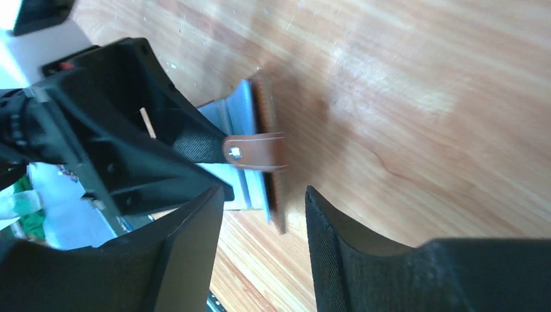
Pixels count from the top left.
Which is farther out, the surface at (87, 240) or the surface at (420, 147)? the surface at (87, 240)
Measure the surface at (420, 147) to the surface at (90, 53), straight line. ~20.4 centimeters
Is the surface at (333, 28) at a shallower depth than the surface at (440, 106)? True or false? false
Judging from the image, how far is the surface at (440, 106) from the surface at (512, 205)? ~6.0 centimeters
